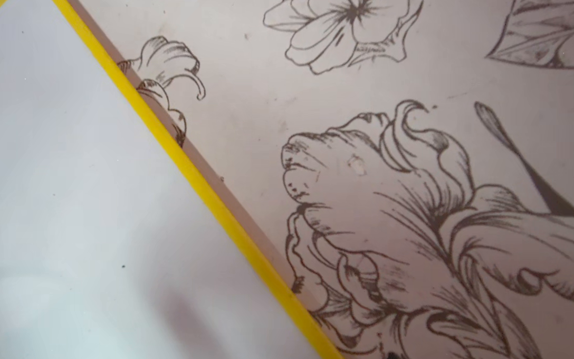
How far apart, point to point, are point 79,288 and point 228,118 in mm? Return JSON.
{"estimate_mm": 89}

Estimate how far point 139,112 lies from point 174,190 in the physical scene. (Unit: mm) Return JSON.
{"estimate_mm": 37}

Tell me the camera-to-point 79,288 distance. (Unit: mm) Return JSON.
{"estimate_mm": 131}

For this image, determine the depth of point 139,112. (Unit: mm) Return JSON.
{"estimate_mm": 145}

